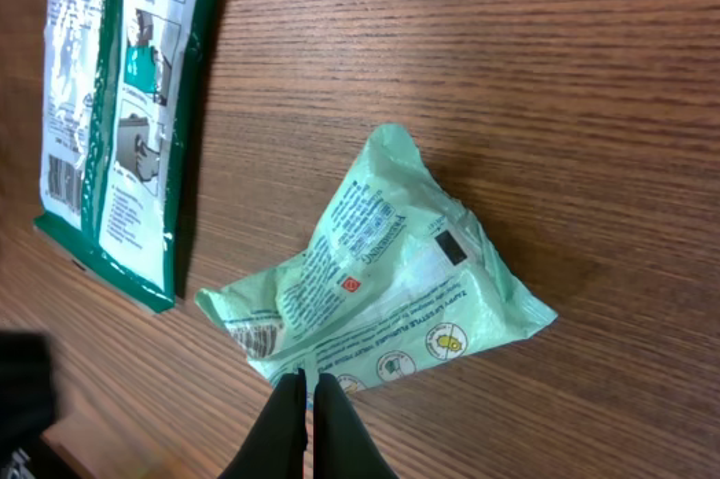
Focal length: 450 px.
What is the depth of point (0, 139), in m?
0.372
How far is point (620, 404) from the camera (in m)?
0.140
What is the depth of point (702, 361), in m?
0.126
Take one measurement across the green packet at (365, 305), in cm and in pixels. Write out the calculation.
Physical size ≈ 9.8 cm
Endpoints: (272, 382), (474, 217)
Size in pixels = sqrt((474 - 272)^2 + (382 - 217)^2) = 261 px
